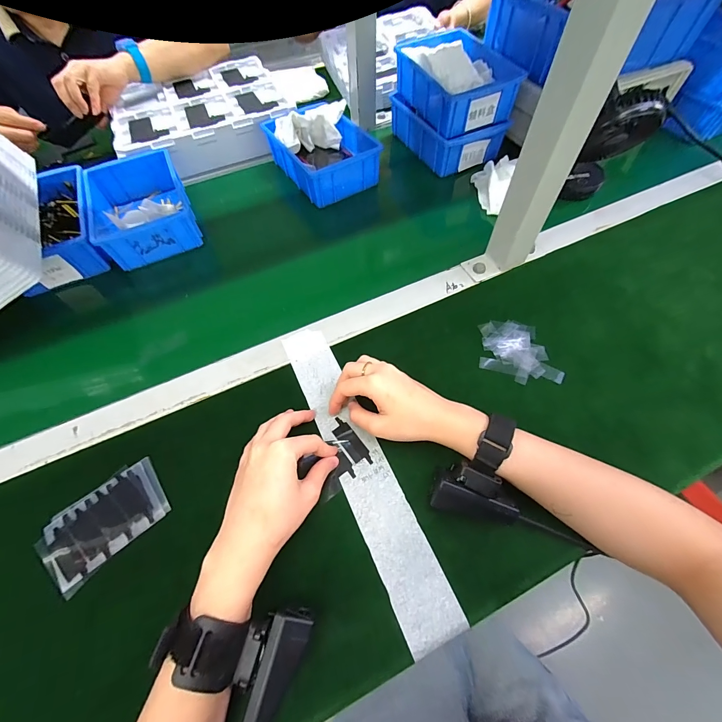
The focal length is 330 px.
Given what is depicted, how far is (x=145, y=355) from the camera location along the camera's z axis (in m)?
0.54

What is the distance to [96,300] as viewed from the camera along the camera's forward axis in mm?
498

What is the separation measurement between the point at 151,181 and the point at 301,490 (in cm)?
59.5

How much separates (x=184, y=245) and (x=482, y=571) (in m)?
0.55

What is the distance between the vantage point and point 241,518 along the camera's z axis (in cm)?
24.5

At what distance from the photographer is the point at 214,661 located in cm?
20.5

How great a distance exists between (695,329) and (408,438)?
0.38 meters

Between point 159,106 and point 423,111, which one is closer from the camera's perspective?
point 423,111

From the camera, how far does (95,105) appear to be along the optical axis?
0.59 meters

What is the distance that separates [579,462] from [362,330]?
258mm

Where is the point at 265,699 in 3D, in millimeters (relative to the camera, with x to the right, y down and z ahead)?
(-64, 228, 222)

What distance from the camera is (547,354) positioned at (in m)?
0.38

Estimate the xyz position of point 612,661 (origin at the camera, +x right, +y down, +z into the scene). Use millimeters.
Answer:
(603, 720, 790)

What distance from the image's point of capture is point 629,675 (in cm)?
76.4

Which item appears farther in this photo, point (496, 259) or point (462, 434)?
point (496, 259)

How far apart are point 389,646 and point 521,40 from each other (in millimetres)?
822

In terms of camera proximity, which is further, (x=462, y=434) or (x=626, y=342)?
(x=626, y=342)

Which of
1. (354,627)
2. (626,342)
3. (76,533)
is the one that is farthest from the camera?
(626,342)

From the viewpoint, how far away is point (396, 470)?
1.065ft

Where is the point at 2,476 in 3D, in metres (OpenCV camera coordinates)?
(-0.372, 0.120, 0.342)

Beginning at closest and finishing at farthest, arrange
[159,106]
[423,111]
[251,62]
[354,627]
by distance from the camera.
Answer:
[354,627]
[423,111]
[159,106]
[251,62]

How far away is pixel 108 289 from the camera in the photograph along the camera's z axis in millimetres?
500

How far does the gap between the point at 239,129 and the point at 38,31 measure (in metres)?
0.51
